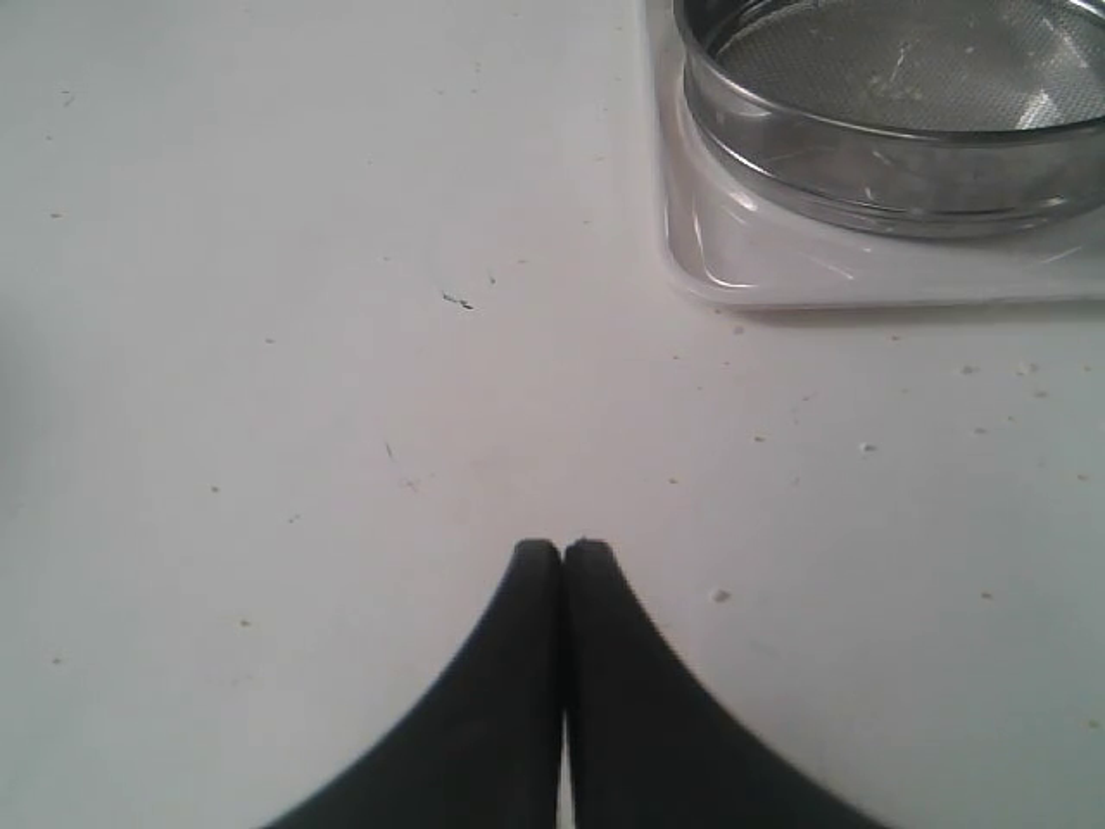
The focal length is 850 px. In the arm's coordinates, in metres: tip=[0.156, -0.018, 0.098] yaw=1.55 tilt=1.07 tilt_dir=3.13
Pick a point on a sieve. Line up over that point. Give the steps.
Sieve: pixel (807, 121)
Where the gripper would land: (562, 807)
Offset right in the picture ≈ 0.086 m
Offset up in the picture ≈ 0.205 m
Picture right, in the arm's axes = (cos(yaw), sin(yaw)) = (cos(1.55), sin(1.55)) = (0.021, 1.000)
Picture up, in the arm's axes = (-sin(yaw), cos(yaw)) = (-1.000, 0.021)
Move = offset right · picture right + offset up · picture up = 0.086 · (0.021, 1.000) + 0.205 · (-1.000, 0.021) = (-0.203, 0.090) m
Target = tip + move = (0.156, -0.018) + (-0.203, 0.090) = (-0.047, 0.072) m
Length of the move = √((-0.203)² + 0.090²) = 0.222 m
Already lined up (within 0.02 m)? 0.222 ≥ 0.02, so no
